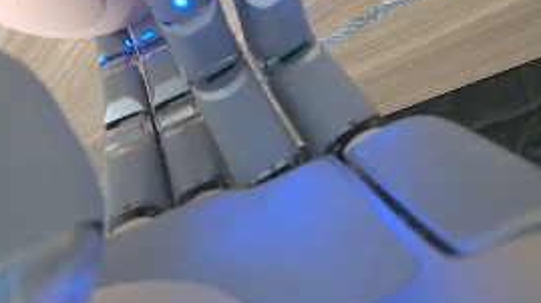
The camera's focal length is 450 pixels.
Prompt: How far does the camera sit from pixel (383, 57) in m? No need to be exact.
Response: 0.46m

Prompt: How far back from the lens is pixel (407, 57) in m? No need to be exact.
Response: 0.47m

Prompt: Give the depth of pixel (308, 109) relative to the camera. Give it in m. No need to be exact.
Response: 0.11m

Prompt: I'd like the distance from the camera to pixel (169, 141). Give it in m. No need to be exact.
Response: 0.12m

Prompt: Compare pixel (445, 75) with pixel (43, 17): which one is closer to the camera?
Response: pixel (43, 17)

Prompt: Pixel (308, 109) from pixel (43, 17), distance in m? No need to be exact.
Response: 0.08m

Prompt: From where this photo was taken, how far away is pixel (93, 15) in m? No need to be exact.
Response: 0.12m

